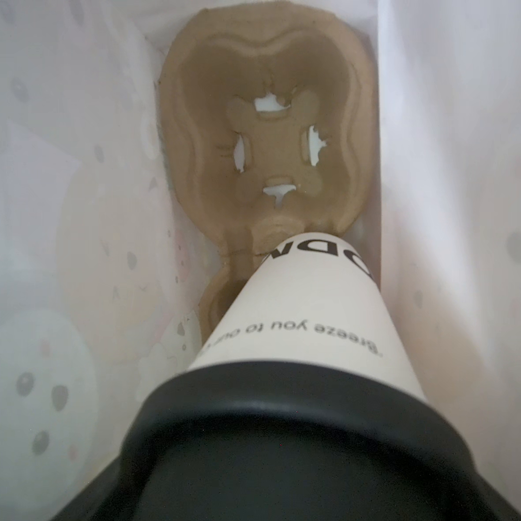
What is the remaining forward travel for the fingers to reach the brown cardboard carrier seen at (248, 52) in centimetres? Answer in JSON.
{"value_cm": 12.3}
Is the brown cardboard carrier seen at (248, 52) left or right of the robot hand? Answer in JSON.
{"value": "left"}
